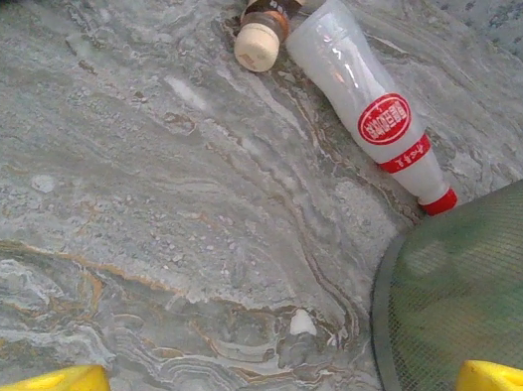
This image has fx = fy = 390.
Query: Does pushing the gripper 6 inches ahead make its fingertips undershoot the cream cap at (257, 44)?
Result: Yes
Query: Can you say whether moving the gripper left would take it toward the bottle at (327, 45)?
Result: No
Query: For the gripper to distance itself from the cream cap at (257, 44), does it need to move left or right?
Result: Right
